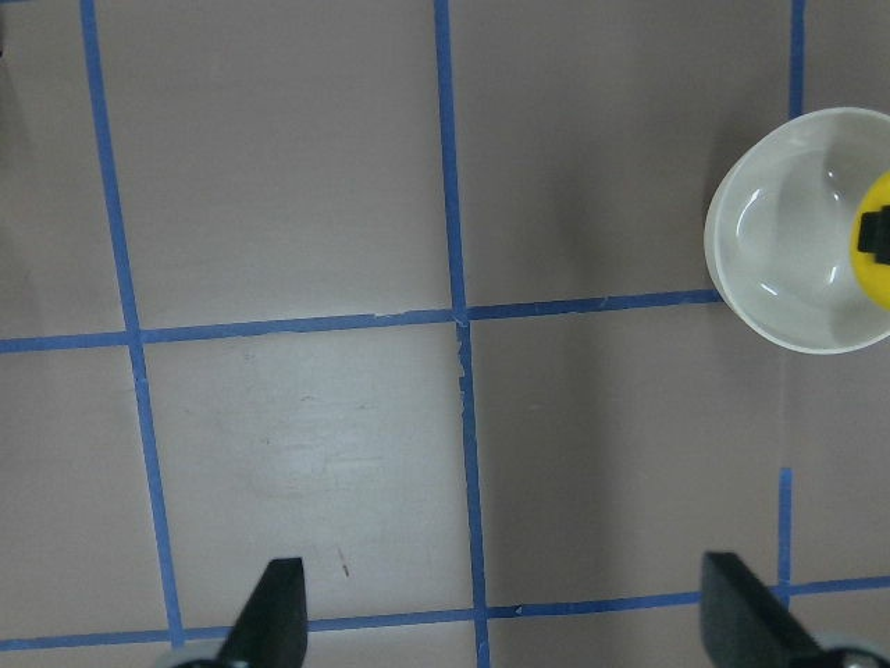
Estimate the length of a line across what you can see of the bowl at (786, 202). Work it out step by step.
Real size ~ 14.2 cm
Opposite edges: (797, 118), (797, 350)
Apparent size = 350 - 118 = 232 px
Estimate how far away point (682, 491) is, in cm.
49.6
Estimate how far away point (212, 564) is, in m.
0.502
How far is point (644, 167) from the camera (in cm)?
45.7
